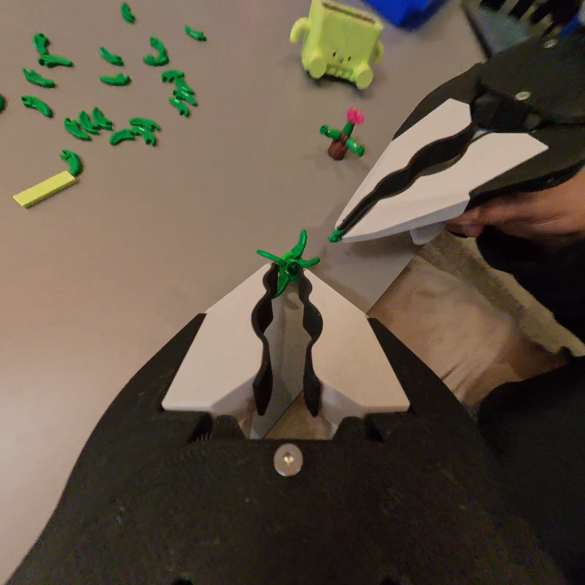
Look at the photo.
Q: Which is the closer of the two, the point at (502, 390) or the yellow tile @ (44, 189)? Answer in a sentence.
A: That's the yellow tile @ (44, 189).
Q: Tell me the distance from the viewpoint to the point at (575, 194). Roughly is fine. Answer in a sentence.
A: I'd estimate 0.15 m.
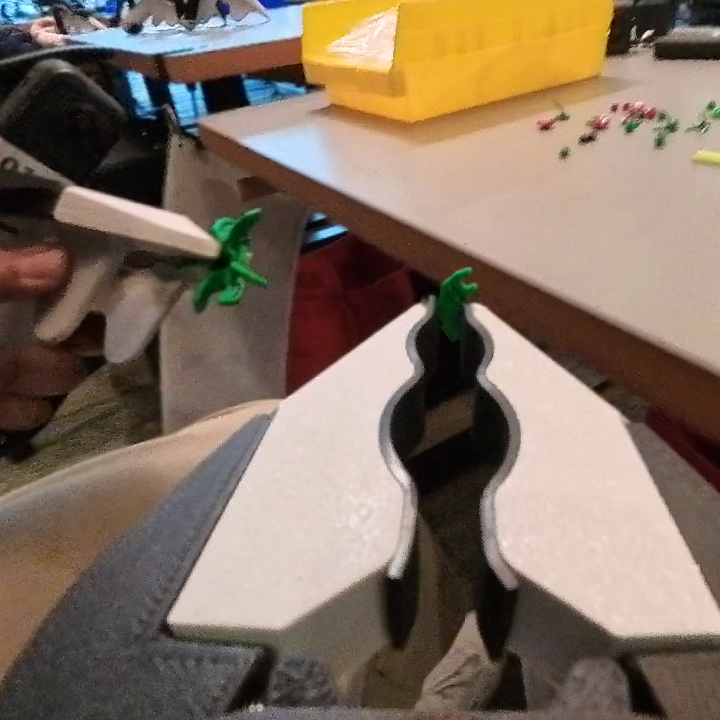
Q: Which is the closer of the two, the yellow bin @ (456, 40) or the leafy plant @ (231, 257)? Answer in a sentence.
A: That's the leafy plant.
Q: Tell me the distance from the viewpoint to the grey table @ (697, 302). Roughly is fine. Answer in a sentence.
A: I'd estimate 0.22 m.
